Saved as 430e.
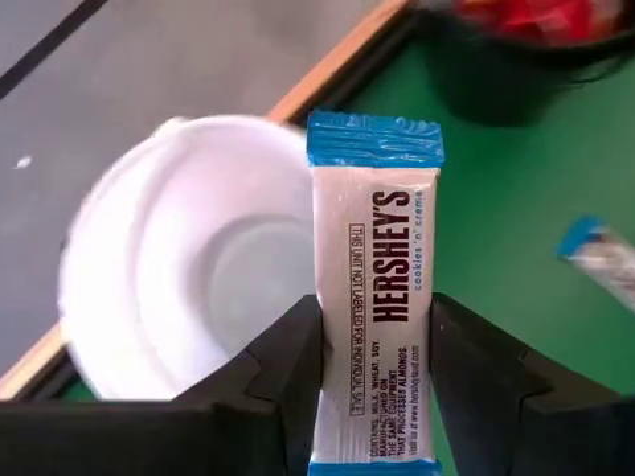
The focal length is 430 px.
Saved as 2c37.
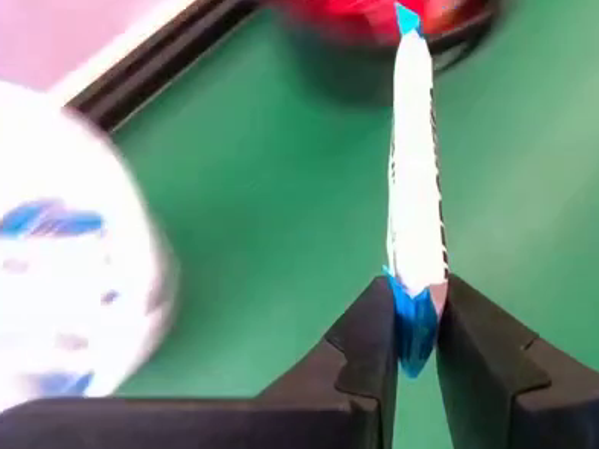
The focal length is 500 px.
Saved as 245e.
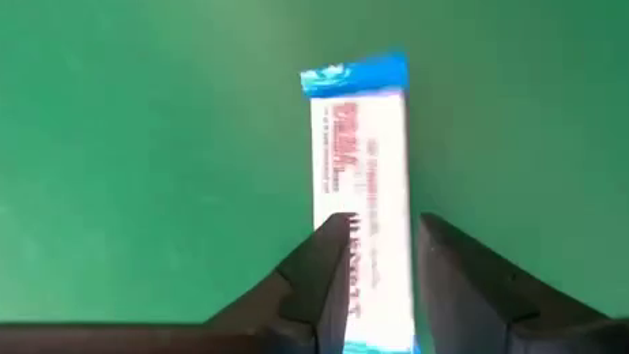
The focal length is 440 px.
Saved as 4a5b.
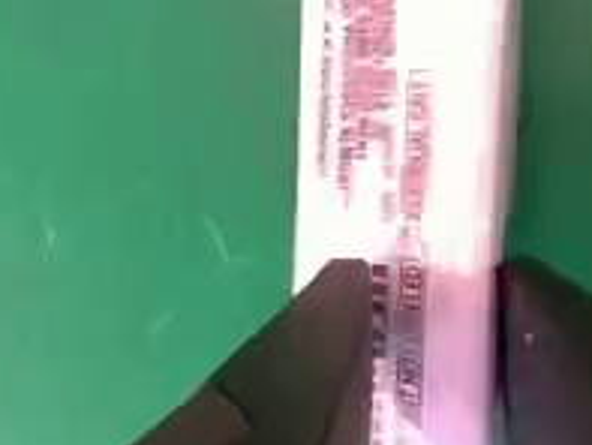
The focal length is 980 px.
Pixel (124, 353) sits 13.5 cm from the camera.
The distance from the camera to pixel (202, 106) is 13.1 cm.
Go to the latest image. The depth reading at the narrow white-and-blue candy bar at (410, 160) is 10.6 cm.
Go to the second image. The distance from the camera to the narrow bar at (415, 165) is 9.5 cm.
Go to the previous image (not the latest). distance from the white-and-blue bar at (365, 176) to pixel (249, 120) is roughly 4.5 cm
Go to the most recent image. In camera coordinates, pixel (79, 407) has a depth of 13.7 cm.
